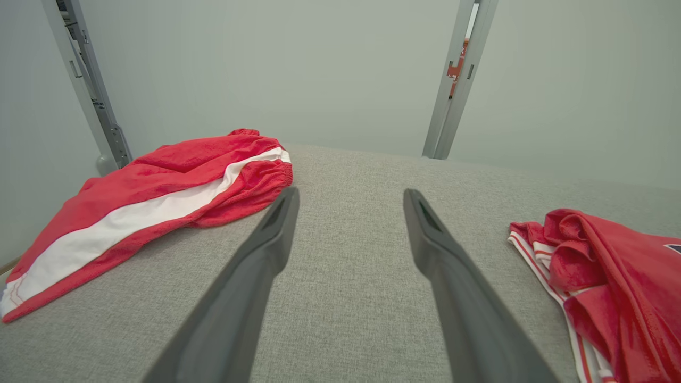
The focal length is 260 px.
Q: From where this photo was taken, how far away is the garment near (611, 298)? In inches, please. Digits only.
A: 7.1
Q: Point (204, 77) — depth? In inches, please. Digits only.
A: 27.8
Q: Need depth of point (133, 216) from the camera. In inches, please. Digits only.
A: 9.3
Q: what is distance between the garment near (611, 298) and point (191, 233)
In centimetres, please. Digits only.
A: 36.2
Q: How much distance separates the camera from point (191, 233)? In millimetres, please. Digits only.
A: 258
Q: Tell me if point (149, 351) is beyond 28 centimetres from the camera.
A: No.
